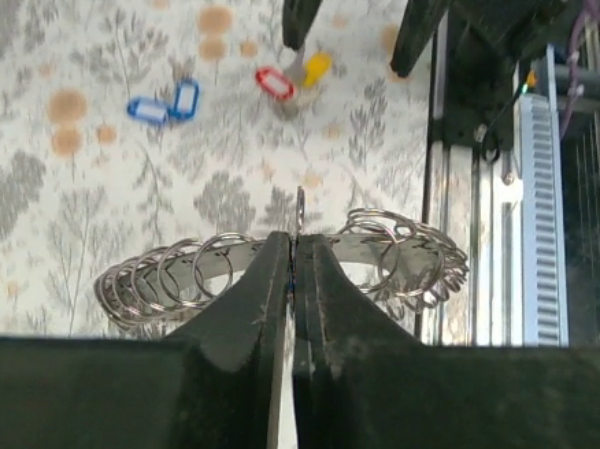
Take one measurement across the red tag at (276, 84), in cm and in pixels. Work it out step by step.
Real size ≈ 5.1 cm
Edges: (256, 68), (293, 98)
Size in the image = √((293 − 256)² + (98 − 68)²) = 48 px
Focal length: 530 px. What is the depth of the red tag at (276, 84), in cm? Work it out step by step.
Distance from the camera = focal length × real size / size in the image = 530 × 5.1 / 48 = 56.3 cm
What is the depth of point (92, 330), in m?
0.453
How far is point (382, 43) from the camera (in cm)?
58.4
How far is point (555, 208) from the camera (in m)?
0.509
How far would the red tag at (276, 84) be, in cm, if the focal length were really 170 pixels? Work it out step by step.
Distance from the camera = focal length × real size / size in the image = 170 × 5.1 / 48 = 18.1 cm
